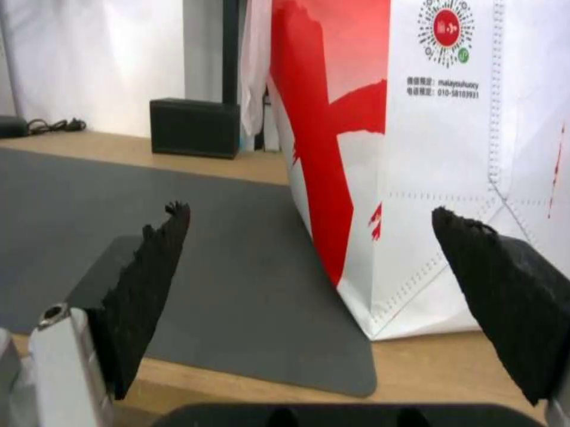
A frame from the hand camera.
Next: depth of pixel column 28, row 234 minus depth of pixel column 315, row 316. ~76 mm.
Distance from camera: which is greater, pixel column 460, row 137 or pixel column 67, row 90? Pixel column 67, row 90.
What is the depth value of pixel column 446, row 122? ~228 mm.
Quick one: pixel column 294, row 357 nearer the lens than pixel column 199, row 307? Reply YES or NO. YES.
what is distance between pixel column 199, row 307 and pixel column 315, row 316 ~122 mm.
